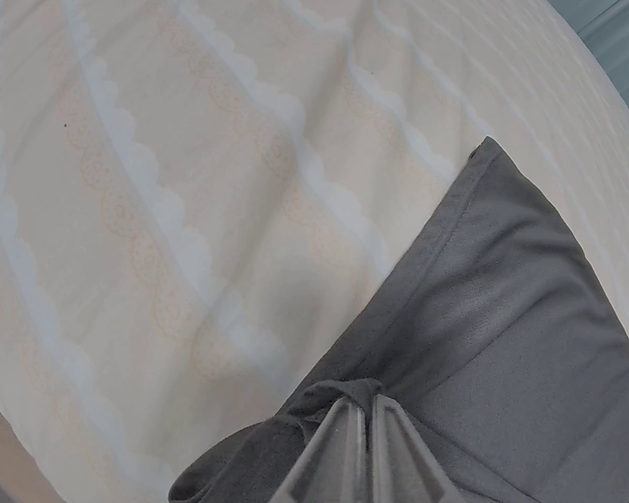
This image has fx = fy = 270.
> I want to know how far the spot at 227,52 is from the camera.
0.150 m
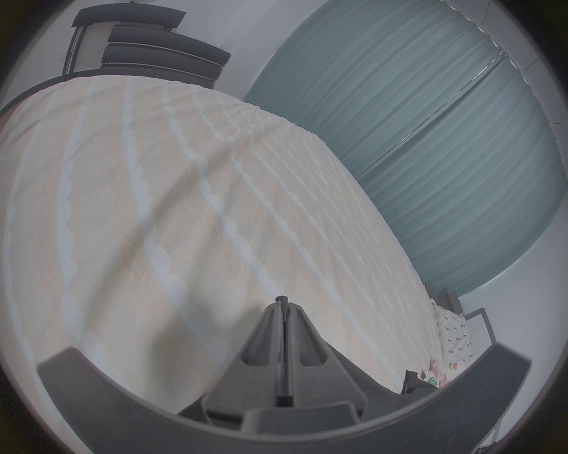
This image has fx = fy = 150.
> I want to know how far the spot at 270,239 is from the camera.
0.186 m
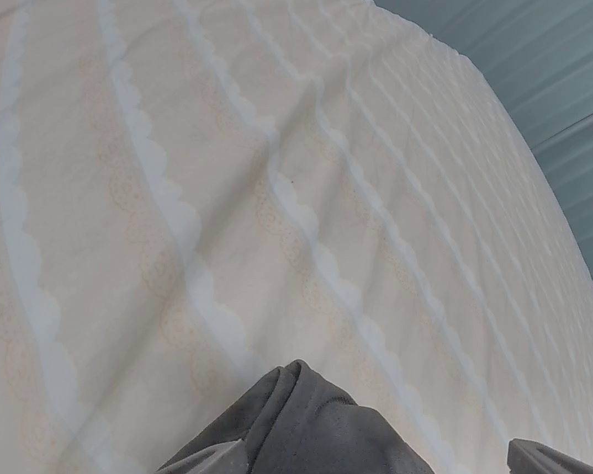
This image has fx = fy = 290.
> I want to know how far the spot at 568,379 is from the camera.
0.291 m
